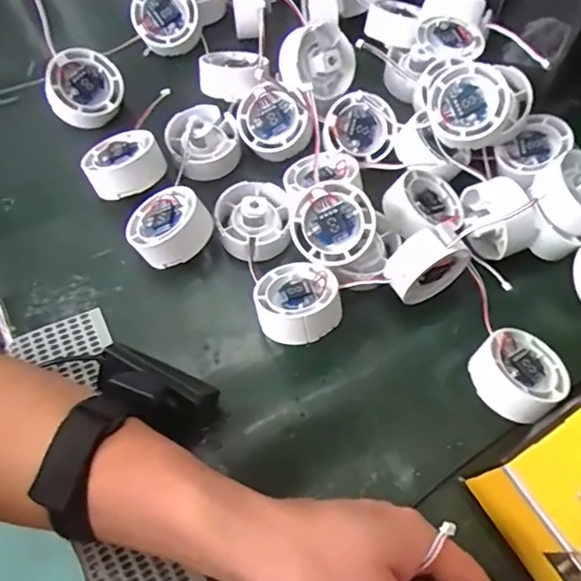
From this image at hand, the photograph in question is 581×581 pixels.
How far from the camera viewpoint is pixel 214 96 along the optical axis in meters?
0.447

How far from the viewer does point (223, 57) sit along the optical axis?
1.479 feet

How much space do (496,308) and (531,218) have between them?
8.5cm

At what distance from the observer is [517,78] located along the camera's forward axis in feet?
1.297

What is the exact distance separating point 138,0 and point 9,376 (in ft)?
1.068

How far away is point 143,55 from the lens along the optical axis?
1.620 feet

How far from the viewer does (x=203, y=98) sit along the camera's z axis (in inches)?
17.05

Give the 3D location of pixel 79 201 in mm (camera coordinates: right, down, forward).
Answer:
(-156, -66, 417)

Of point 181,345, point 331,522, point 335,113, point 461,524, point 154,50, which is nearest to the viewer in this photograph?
point 331,522

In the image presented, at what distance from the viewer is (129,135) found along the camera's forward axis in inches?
16.36

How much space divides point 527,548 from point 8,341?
0.332 m

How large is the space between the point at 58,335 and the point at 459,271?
0.909ft

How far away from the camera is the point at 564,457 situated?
265 millimetres

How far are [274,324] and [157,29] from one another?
288 mm

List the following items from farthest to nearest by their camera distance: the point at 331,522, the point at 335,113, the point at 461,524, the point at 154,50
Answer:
1. the point at 154,50
2. the point at 335,113
3. the point at 461,524
4. the point at 331,522

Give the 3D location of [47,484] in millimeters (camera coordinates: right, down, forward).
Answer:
(-114, 91, 267)

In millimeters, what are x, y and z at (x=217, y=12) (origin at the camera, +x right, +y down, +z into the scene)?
(-66, -250, 499)

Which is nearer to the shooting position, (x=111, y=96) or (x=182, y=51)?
(x=111, y=96)

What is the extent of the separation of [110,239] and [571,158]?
0.326 meters

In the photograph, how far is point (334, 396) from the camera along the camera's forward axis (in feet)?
1.200

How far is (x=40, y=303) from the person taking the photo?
385mm

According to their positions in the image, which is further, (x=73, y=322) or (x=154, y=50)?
(x=154, y=50)

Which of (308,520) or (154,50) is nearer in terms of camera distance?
(308,520)
